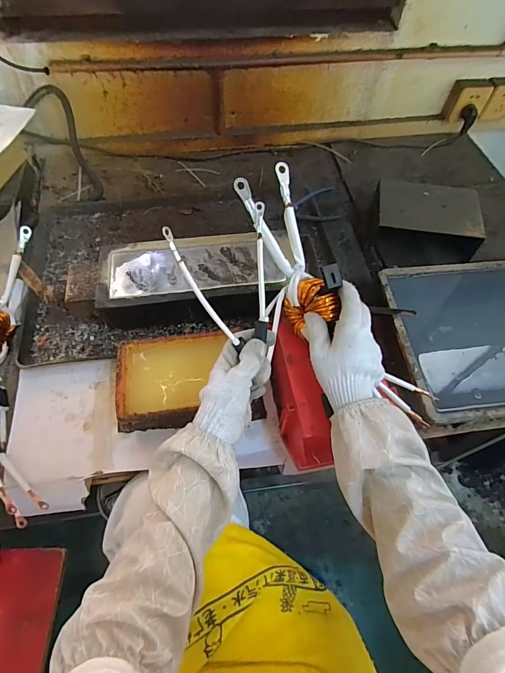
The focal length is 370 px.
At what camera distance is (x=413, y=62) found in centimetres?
89.2

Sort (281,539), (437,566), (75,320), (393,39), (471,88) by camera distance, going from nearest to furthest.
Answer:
1. (437,566)
2. (75,320)
3. (393,39)
4. (471,88)
5. (281,539)

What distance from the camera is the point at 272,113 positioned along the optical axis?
3.089ft

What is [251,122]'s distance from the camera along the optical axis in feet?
3.105

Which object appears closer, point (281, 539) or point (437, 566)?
point (437, 566)

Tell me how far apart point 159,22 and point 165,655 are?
3.399ft

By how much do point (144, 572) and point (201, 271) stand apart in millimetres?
450

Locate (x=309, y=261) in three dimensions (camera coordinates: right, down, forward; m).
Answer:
(0.106, -0.139, 0.689)

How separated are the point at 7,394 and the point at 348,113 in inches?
39.65

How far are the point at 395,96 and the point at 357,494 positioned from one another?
98.7 cm

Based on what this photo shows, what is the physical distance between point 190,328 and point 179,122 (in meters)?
0.589

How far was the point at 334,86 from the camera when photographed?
91.4cm

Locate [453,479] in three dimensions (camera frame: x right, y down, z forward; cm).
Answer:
(70.9, 50.7, 132.0)

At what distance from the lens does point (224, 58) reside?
32.73 inches

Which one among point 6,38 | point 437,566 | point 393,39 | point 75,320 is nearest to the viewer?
point 437,566

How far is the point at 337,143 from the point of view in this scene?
3.303ft

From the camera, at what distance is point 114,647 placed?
300mm

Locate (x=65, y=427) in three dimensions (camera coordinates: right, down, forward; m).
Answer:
(-0.291, 0.141, 0.581)

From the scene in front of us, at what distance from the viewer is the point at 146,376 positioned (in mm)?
566

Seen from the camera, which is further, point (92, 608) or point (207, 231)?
point (207, 231)

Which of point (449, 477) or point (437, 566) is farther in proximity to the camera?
point (449, 477)

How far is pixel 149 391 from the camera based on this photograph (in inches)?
21.79

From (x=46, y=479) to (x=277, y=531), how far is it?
0.896 metres
